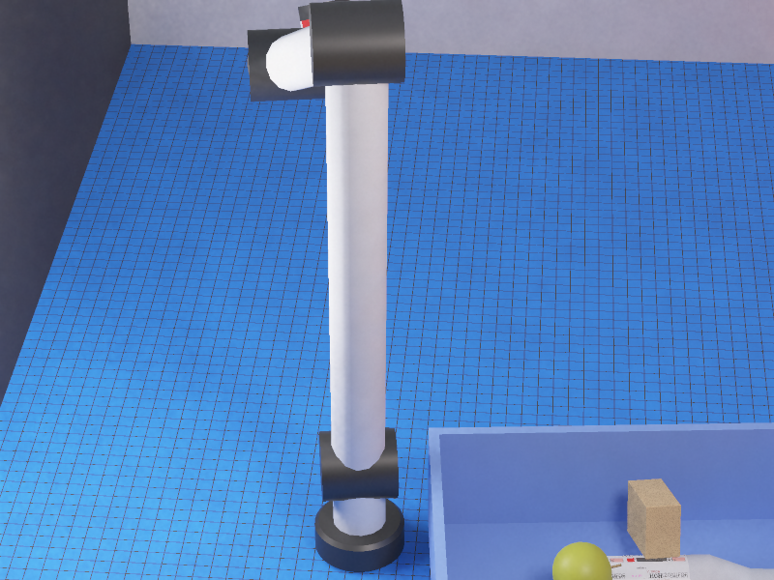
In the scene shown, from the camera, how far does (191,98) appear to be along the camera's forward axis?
3001 millimetres

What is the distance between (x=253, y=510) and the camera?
2.29 meters

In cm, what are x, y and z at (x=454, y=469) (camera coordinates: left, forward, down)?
(-6.7, 222.8, 18.0)

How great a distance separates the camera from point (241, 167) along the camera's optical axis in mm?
2852

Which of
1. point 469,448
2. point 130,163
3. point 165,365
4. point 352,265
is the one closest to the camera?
point 352,265

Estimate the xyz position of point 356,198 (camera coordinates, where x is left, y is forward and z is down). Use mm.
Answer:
(26, 1900, -78)

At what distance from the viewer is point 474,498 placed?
88.59 inches

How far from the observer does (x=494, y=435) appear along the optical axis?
220.5cm

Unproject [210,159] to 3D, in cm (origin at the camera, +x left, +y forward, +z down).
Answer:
(22.8, 286.8, -16.8)

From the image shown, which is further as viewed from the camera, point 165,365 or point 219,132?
point 219,132

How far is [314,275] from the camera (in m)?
2.65

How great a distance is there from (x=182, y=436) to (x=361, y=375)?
398 mm

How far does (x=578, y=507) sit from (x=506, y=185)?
0.66 m

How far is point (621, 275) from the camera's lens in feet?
8.68

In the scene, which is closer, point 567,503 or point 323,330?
point 567,503

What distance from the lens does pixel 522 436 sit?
220.6 centimetres

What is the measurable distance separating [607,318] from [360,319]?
2.066 ft

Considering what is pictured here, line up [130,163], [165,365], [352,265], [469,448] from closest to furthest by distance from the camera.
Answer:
[352,265] → [469,448] → [165,365] → [130,163]

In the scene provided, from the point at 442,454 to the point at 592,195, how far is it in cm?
67.0

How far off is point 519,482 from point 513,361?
0.29 m

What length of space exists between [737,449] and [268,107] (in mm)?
998

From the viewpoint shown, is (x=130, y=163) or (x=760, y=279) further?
(x=130, y=163)

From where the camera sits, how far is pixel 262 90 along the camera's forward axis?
82.50 inches
